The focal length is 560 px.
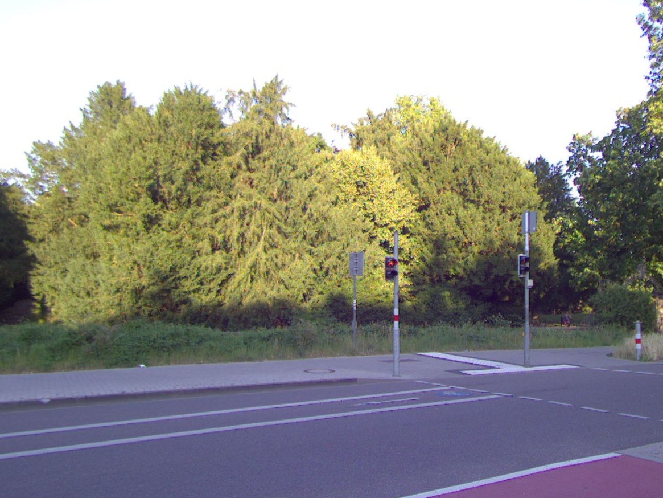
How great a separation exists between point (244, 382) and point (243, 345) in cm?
602

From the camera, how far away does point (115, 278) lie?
31414 mm

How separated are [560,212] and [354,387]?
44.4m

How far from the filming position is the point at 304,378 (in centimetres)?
1207

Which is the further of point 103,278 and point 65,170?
point 65,170

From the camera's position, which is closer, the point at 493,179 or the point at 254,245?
the point at 254,245

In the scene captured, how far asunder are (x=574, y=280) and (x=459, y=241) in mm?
14331

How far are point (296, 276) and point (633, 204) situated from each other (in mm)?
30575

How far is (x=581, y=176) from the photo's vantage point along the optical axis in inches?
1818

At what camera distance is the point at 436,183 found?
4232 centimetres

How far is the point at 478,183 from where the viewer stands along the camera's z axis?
38.5 m

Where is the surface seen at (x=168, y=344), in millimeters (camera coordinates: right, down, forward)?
(-4657, 2653, 16322)

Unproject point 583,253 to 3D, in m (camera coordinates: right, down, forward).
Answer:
(21.95, 0.34, 47.48)

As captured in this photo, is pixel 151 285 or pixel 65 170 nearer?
pixel 151 285

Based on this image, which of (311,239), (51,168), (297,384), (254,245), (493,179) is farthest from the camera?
(51,168)

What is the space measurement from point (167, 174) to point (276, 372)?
2502 cm

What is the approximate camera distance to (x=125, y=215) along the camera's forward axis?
33.4 metres

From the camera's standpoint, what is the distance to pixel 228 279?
35742 millimetres

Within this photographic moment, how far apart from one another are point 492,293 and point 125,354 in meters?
36.0

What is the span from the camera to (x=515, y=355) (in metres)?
17.2

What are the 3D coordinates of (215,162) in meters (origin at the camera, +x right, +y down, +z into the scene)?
(-7.45, -5.34, 37.61)

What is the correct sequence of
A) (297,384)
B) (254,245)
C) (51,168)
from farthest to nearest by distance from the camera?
1. (51,168)
2. (254,245)
3. (297,384)

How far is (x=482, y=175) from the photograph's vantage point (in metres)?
39.5
